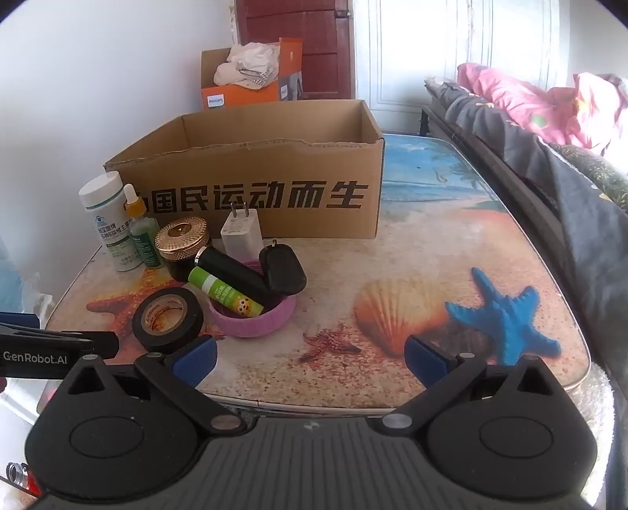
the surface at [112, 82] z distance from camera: 71 centimeters.
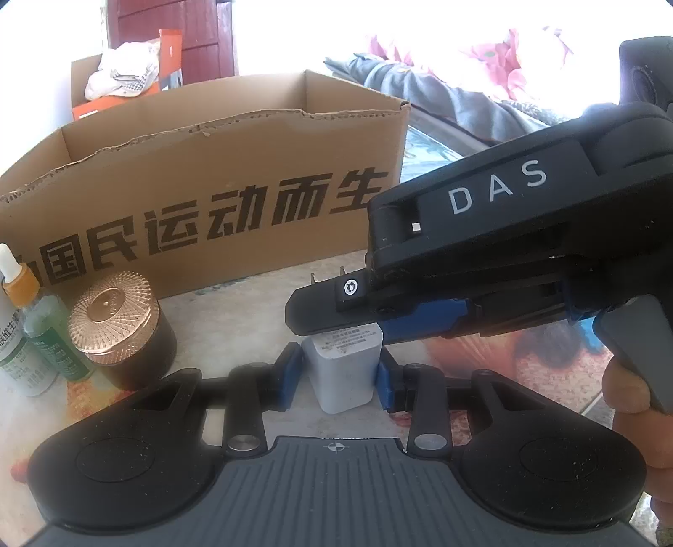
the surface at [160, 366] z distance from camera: 14 centimeters.
